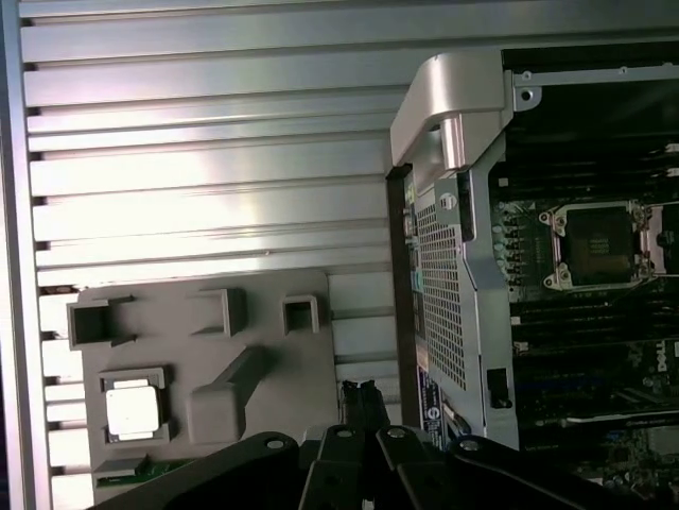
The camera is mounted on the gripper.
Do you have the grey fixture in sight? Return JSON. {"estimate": true}
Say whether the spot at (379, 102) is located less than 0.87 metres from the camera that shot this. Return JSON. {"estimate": true}
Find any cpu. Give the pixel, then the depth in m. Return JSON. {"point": [133, 412], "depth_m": 0.348}
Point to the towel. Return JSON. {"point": null}
